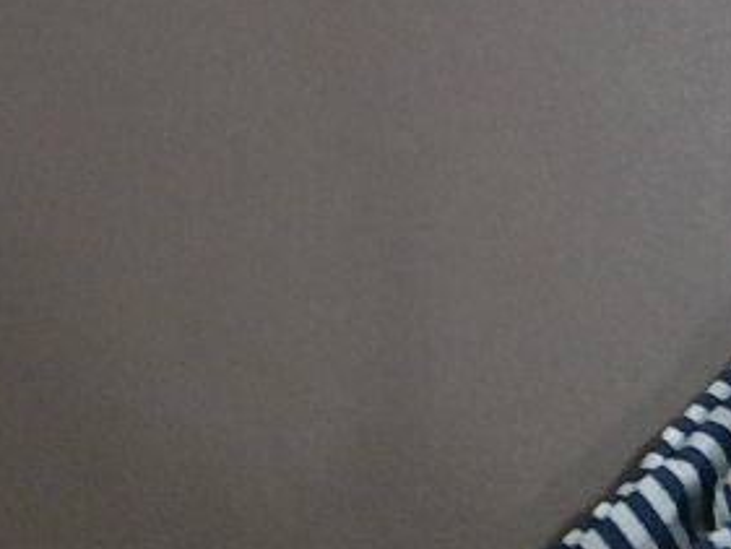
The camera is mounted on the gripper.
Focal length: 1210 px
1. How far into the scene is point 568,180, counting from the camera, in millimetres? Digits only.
203
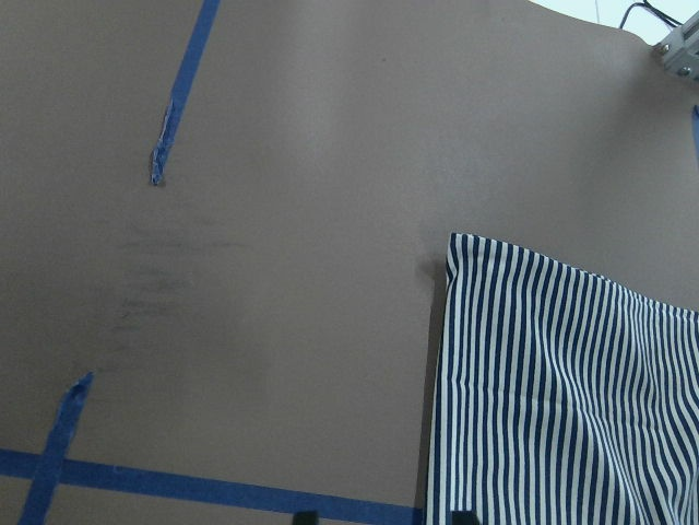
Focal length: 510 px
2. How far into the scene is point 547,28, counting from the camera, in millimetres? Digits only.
421
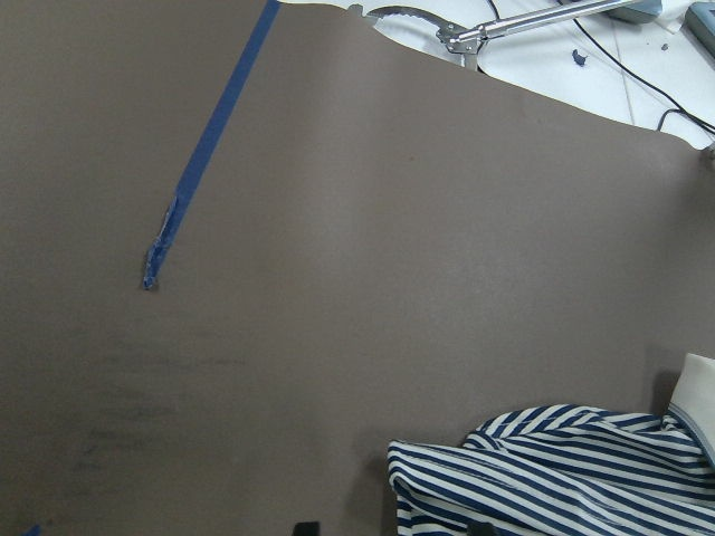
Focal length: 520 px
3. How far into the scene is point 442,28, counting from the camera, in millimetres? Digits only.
589
